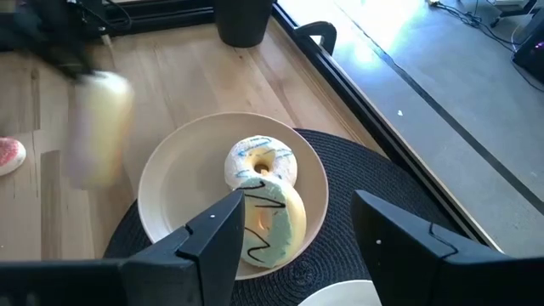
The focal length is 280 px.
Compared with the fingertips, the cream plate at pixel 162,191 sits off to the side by 135 millimeters to the left.
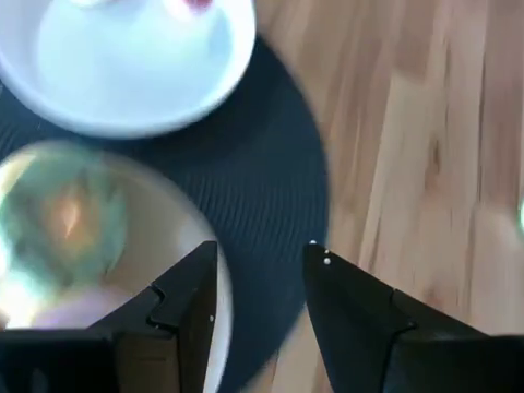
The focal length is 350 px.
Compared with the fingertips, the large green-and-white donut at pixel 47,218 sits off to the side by 106 millimeters to the left.
